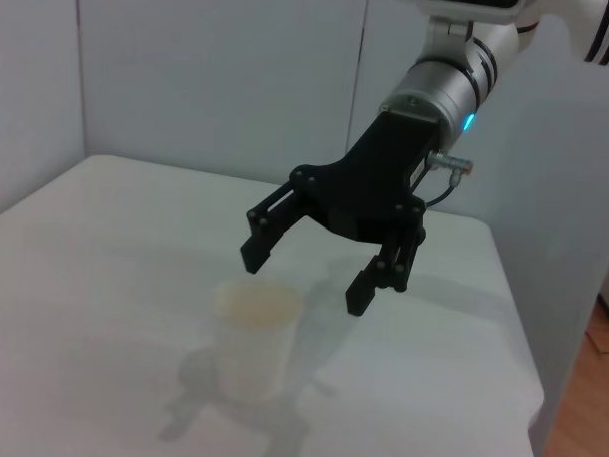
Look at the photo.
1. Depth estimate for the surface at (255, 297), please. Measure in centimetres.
48
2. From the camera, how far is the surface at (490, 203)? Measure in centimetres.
86
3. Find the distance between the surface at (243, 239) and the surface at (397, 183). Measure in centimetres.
36
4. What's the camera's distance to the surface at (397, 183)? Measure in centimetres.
40
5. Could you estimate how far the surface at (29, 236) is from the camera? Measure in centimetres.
67
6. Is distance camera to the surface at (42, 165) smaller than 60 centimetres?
no
